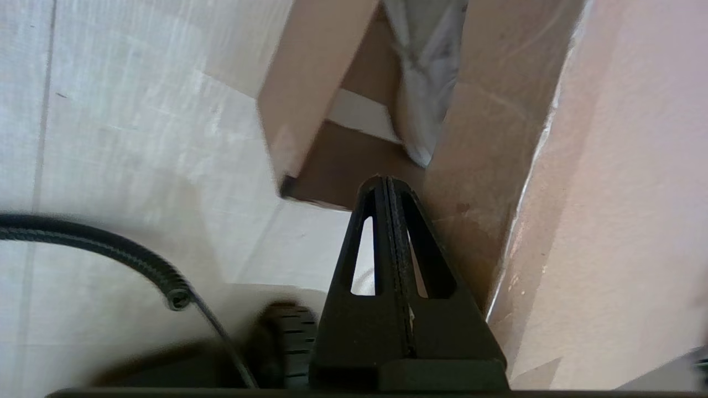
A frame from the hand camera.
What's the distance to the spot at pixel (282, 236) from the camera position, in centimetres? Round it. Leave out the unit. 42
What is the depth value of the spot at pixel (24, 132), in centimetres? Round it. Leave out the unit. 27
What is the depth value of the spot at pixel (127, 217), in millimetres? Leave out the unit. 340
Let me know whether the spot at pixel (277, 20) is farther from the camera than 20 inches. No
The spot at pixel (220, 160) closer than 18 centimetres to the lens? No
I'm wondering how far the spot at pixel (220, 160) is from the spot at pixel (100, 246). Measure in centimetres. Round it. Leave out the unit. 13
